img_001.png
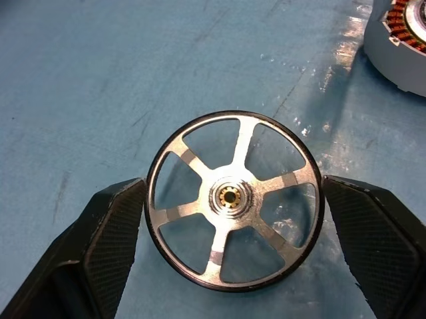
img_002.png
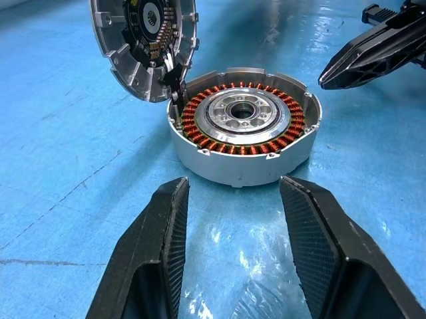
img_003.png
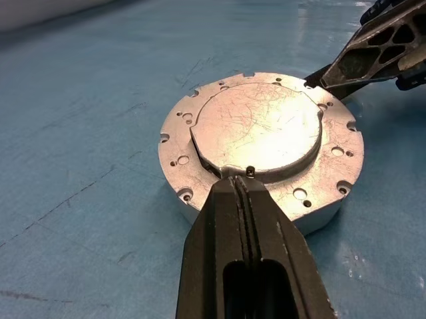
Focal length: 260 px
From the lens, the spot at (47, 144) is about 7.8 inches away.
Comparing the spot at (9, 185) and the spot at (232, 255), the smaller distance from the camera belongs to the spot at (232, 255).
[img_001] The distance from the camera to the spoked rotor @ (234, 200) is 4.7 inches.
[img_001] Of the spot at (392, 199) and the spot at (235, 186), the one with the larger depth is the spot at (235, 186).
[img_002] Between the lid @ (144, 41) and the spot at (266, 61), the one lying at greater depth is the spot at (266, 61).
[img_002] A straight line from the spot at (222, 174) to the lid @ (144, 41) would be 3.3 inches long.
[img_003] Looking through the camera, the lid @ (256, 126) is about 4.8 inches away.
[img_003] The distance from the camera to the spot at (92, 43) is 14.3 inches.
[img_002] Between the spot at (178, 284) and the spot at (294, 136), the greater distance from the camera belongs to the spot at (294, 136).
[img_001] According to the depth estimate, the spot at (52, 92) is 8.3 inches from the camera.
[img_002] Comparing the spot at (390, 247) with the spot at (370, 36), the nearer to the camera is the spot at (390, 247).
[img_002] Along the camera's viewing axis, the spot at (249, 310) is 4.3 inches out.
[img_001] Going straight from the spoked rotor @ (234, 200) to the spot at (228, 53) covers 5.0 inches.
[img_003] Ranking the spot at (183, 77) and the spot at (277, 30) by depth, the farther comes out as the spot at (277, 30).
